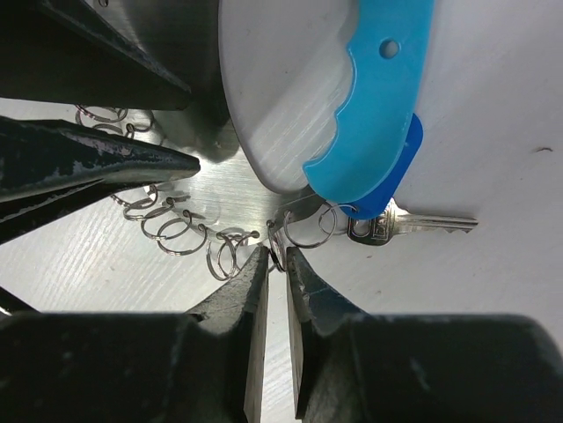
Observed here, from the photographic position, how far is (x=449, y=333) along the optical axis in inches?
1.33

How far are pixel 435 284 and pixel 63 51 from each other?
164mm

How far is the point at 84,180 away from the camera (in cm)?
8.0

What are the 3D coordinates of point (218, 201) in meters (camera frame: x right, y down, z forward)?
(-0.029, -0.005, 0.158)

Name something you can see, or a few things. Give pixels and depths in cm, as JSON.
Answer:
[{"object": "blue tag", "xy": [400, 176], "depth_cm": 13.5}, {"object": "silver key", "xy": [422, 225], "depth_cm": 14.7}, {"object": "blue grip", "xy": [378, 106], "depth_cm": 12.3}]

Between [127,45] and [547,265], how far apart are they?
0.593 feet

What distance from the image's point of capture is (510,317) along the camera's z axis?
3.5cm

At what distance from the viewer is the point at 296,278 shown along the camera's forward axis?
0.342 feet

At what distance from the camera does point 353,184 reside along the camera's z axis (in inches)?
5.40

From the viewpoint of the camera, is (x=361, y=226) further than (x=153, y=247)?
No

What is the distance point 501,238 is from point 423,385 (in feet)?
0.457

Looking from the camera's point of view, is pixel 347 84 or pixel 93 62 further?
pixel 347 84

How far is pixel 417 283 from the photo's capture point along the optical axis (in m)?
0.160

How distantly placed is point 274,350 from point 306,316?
5.17 inches

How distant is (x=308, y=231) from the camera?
15.7 centimetres

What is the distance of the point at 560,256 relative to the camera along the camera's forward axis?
0.144 m

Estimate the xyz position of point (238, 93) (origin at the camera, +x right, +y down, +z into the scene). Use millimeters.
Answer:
(-17, -47, 135)

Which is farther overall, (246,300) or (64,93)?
(64,93)
